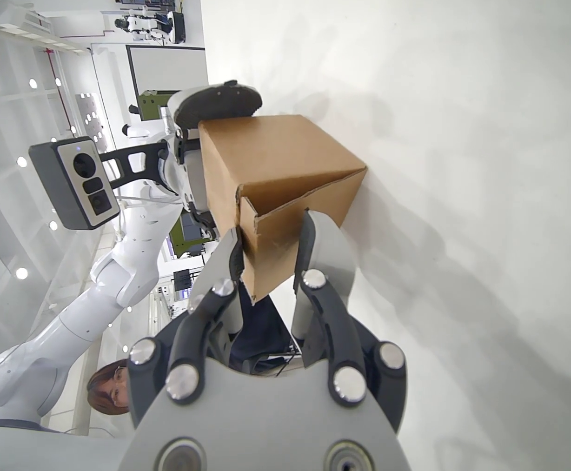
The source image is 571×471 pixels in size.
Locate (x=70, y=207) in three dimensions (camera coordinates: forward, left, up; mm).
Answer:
(150, 161, 21)

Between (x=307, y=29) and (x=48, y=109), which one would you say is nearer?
(x=307, y=29)

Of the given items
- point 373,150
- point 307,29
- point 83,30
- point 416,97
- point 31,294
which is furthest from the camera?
point 83,30

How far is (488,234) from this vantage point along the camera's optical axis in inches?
3.12

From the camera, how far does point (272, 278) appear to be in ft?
0.438

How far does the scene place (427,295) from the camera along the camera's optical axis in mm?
109

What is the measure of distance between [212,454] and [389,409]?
4.6cm

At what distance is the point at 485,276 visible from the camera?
0.273ft

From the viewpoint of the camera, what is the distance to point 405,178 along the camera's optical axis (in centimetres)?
10.6

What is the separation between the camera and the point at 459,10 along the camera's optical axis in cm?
6.7

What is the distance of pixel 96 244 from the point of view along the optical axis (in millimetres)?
5535

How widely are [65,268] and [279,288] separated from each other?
6.744 metres

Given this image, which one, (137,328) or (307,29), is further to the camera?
(137,328)

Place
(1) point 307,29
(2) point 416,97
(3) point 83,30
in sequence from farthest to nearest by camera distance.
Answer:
(3) point 83,30 > (1) point 307,29 > (2) point 416,97

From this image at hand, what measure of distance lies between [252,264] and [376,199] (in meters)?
0.078

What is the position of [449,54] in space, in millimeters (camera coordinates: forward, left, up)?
(75, -60, 65)

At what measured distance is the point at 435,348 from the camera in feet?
0.362

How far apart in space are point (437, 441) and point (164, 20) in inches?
195.42

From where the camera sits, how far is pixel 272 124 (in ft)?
0.485

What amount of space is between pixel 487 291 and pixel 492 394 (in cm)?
4.5

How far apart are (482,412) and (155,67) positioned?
177.6 centimetres

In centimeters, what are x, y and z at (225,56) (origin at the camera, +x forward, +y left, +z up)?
(30.0, 8.8, 25.8)

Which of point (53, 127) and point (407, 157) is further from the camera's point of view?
point (53, 127)
